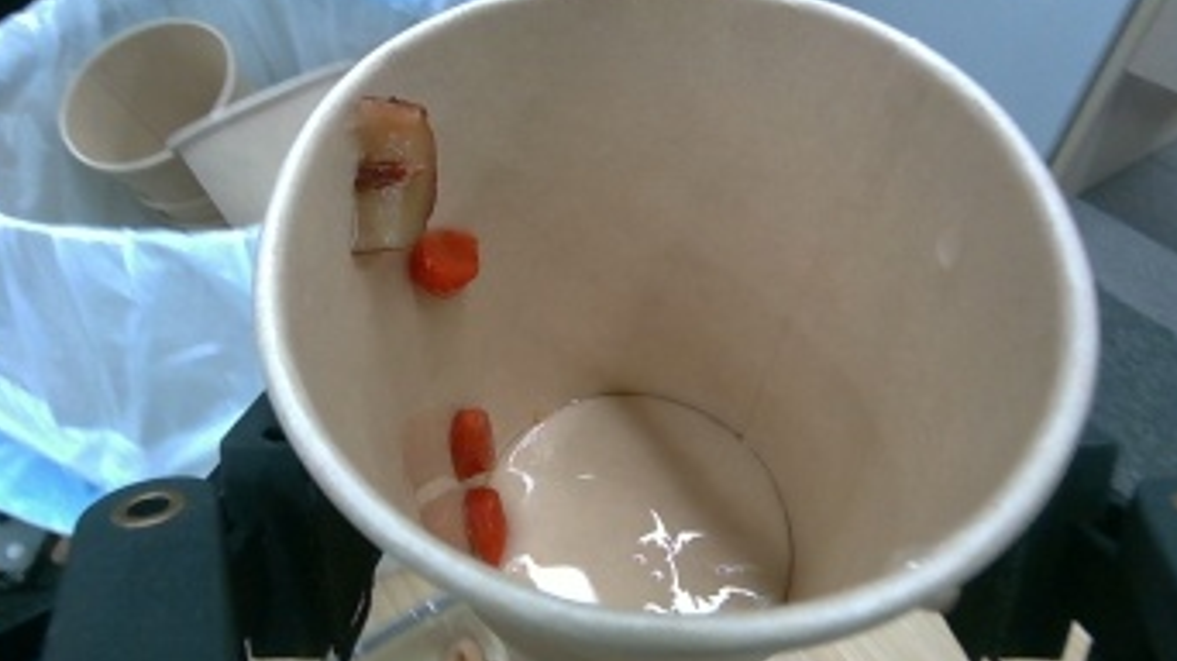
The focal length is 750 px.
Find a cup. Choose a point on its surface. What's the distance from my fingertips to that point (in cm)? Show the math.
Where the fingertips would meet: at (624, 349), depth ≈ 11.2 cm
Cup: at (672, 321), depth ≈ 15.8 cm
Forward = object depth − fingertip depth = 15.8 − 11.2 = 4.6 cm
Right of the fingertips ≈ 1.4 cm
Down from the fingertips ≈ -0.3 cm
Distance = √(forward² + right² + down²) = √(4.6² + 1.4² + (-0.3)²) = 4.8 cm
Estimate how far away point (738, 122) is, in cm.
10.4
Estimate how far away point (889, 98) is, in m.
0.086
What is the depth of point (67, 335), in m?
0.211
